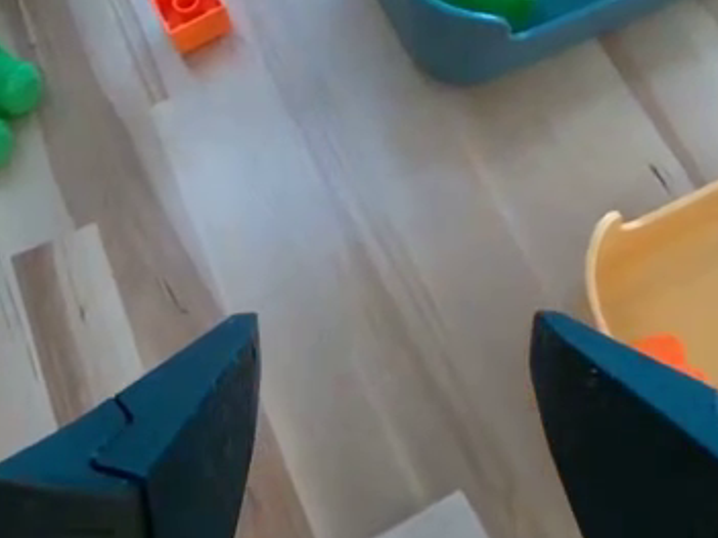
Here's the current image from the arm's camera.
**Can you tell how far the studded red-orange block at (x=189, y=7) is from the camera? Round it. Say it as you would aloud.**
thirty-four centimetres

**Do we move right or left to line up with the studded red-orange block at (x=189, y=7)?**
left

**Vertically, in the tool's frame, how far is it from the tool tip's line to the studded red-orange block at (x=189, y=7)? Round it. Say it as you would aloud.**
four centimetres up

